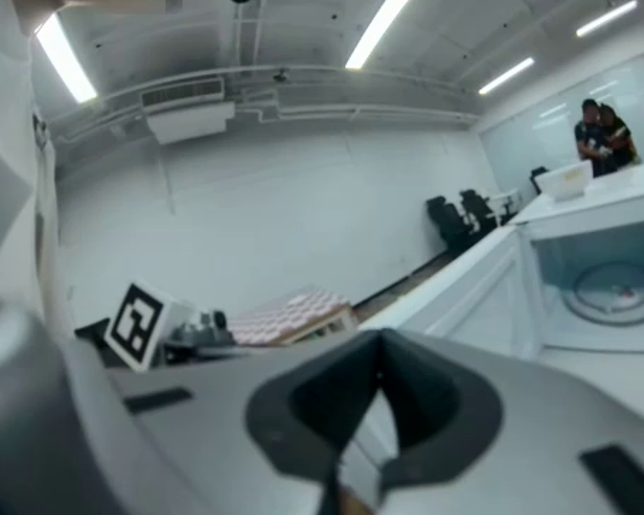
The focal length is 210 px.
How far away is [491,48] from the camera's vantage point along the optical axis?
204.8cm

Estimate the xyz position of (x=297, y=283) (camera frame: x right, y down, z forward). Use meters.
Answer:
(-0.325, 0.351, 2.943)

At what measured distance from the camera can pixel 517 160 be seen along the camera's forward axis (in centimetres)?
328.1

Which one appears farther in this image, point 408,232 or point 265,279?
point 408,232

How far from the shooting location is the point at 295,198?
2.970 metres

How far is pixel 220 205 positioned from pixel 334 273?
1.786 m

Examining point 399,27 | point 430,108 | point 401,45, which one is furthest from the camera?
point 430,108

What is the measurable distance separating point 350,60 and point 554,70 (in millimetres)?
4634

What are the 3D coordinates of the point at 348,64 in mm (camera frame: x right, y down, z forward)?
(173, -2088, 1763)

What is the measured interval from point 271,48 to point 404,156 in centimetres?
282.2

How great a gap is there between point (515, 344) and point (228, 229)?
9.741 feet

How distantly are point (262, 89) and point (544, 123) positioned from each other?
18.099 feet

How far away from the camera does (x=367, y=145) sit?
10.714 feet

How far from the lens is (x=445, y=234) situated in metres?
2.857

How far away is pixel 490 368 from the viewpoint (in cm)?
5.6

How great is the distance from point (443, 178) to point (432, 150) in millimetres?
660

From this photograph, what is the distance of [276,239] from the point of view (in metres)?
2.897

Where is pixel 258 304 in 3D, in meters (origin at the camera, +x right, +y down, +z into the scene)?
(-0.823, 0.610, 2.812)

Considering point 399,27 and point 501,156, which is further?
point 501,156

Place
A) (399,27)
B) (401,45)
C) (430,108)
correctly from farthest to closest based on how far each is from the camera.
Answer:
(430,108) > (401,45) > (399,27)

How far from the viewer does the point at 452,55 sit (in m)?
2.595

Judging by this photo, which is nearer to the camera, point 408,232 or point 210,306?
point 210,306

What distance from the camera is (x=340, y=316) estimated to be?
1.155 metres
